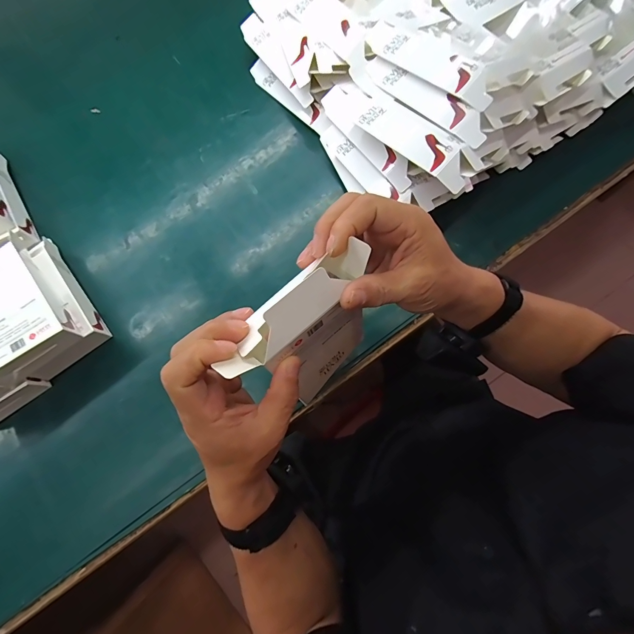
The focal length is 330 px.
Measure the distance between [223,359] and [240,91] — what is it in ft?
1.683

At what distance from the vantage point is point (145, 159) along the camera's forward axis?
52.6cm

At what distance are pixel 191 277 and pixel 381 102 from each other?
13.26 inches

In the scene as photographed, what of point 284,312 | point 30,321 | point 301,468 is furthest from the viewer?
point 30,321

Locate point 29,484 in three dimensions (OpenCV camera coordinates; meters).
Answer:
(-0.347, 0.202, 0.403)

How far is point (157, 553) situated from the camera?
0.845m

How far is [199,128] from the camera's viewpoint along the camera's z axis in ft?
1.733

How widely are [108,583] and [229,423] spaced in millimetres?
787

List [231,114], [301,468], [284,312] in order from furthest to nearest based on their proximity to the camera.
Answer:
[231,114]
[301,468]
[284,312]

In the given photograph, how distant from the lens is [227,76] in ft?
1.808

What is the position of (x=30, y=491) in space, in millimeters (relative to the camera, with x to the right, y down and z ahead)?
(-344, 210, 400)

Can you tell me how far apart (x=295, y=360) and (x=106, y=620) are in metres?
0.822

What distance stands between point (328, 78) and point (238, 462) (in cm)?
50.6

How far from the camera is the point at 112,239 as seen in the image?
490mm

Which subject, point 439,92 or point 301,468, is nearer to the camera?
point 301,468

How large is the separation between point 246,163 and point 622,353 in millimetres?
518

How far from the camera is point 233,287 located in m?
0.461

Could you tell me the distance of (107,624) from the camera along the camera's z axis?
2.199 feet

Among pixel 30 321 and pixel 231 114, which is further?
pixel 231 114

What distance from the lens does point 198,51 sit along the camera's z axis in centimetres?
56.6

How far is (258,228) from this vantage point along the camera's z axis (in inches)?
18.93

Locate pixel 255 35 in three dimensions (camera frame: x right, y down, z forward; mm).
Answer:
(-96, -440, 521)
